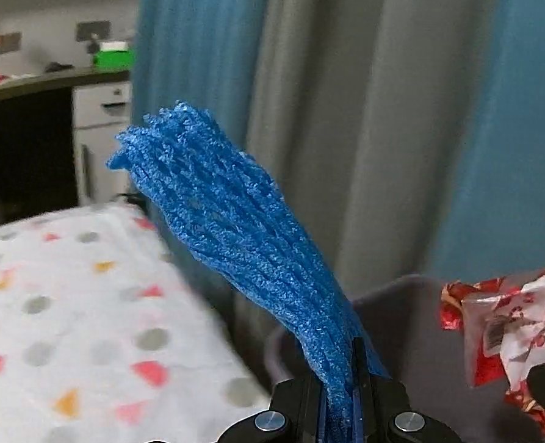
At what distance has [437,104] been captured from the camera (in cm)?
32.5

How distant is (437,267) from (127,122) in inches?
45.86

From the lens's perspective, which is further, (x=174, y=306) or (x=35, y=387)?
(x=174, y=306)

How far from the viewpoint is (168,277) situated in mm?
402

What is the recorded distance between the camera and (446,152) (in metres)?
0.346

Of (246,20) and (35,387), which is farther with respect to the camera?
(246,20)

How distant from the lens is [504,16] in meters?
0.249

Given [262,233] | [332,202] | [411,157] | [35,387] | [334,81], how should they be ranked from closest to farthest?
[262,233] < [35,387] < [411,157] < [334,81] < [332,202]

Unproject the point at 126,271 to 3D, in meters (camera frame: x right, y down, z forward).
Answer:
(-0.171, 0.053, 0.405)

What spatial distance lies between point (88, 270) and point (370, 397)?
15.75 inches

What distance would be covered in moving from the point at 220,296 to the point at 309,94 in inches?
16.28

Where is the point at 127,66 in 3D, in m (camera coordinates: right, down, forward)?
(-0.570, -0.594, 1.260)

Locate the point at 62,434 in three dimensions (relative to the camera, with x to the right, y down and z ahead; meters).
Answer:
(-0.167, 0.149, 0.212)

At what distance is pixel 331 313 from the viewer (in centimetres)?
10.2

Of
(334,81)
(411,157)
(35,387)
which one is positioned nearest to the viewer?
(35,387)

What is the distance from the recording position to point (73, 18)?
135.5 cm

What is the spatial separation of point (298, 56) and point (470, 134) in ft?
0.656

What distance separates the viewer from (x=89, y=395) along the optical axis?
24.9 cm

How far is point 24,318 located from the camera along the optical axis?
1.026ft

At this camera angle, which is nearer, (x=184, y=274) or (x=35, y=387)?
(x=35, y=387)

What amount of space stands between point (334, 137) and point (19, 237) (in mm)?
451

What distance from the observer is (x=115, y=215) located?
0.519 m

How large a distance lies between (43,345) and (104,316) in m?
0.072
